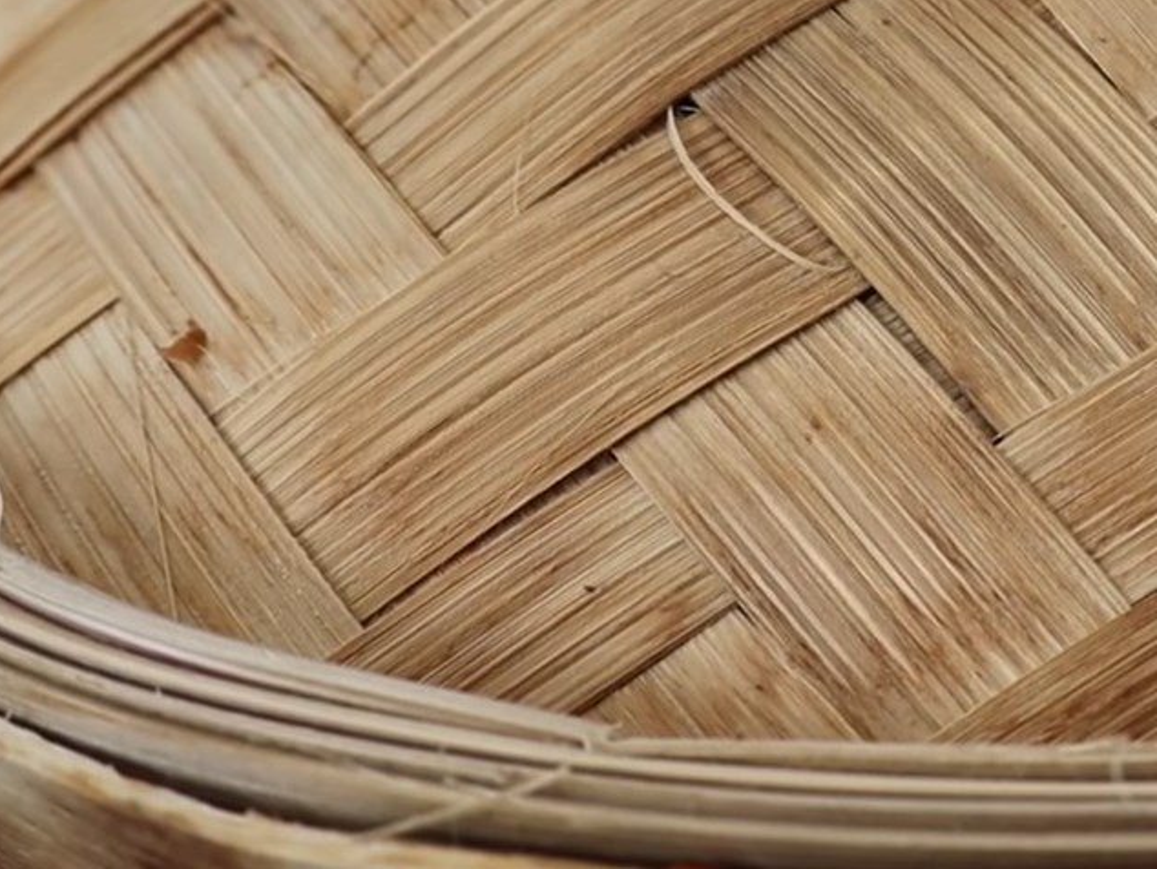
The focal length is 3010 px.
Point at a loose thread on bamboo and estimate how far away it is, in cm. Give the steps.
Position in the image: (730, 207)
Edges: (667, 136), (831, 272)
Apparent size = √((831 − 667)² + (272 − 136)²) = 213 px
Real size ≈ 1.4 cm
Distance from the camera = focal length × real size / apparent size = 3010 × 1.4 / 213 = 19.8 cm
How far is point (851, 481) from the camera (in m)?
0.190
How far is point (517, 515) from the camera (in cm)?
19.3
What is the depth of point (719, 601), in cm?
18.9
